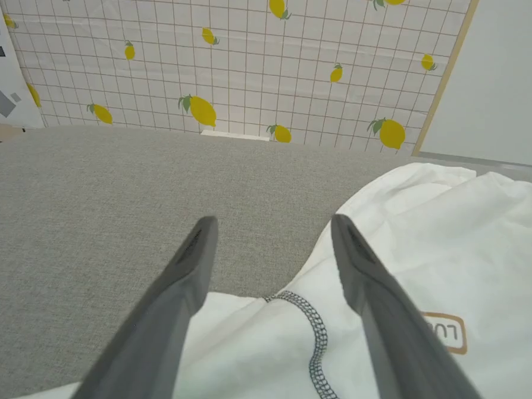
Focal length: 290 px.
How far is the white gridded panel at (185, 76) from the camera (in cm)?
87.7
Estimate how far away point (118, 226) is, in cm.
25.0
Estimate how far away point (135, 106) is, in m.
0.93
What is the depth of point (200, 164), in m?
0.34
